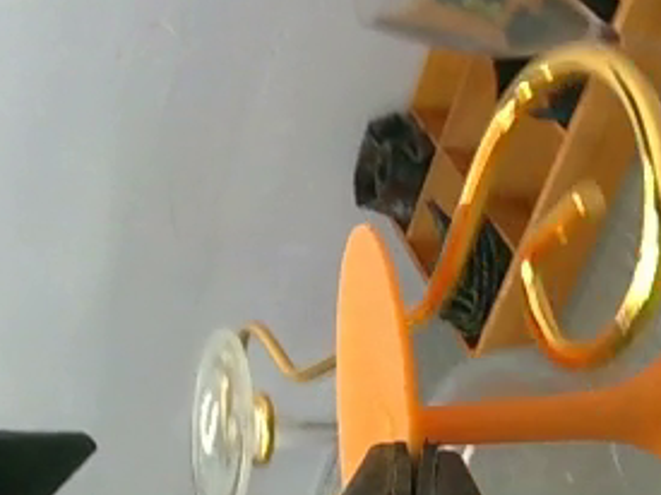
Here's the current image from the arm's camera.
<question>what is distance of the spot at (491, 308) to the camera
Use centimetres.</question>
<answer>The camera's distance to the spot at (491, 308) comes out to 62.8 centimeters.</answer>
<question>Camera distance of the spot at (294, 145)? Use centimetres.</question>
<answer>From the viewpoint of this photo, the spot at (294, 145) is 82.4 centimeters away.</answer>
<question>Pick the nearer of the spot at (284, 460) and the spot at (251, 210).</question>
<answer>Of the two, the spot at (284, 460) and the spot at (251, 210), the one nearest the camera is the spot at (251, 210).</answer>
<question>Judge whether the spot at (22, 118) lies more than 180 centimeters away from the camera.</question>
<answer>no</answer>
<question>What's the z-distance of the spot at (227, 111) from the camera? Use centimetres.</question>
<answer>The depth of the spot at (227, 111) is 79.7 centimeters.</answer>
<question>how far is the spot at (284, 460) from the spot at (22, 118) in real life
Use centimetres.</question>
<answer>From the spot at (22, 118) to the spot at (284, 460) it is 44.0 centimeters.</answer>
